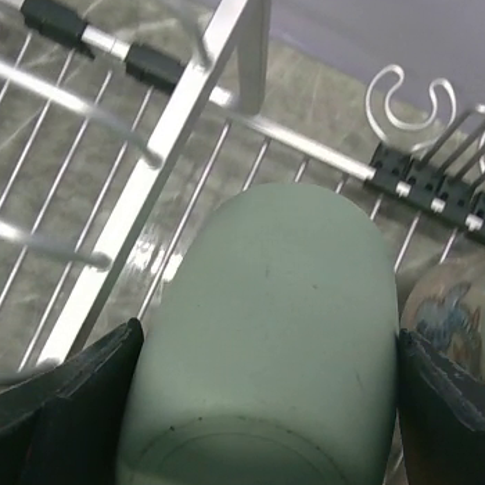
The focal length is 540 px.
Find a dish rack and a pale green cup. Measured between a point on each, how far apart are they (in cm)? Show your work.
Dish rack: pixel (173, 121), depth: about 14.1 cm
Pale green cup: pixel (270, 356), depth: about 10.8 cm
Gap across the image: about 6.2 cm
Depth gap = 14.1 - 10.8 = 3.3 cm
Distance = sqrt(gap across the image^2 + depth gap^2) = sqrt(6.2^2 + 3.3^2) = 7.0 cm
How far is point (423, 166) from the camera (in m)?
0.295
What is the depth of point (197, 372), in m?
0.104
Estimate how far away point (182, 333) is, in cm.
11.3
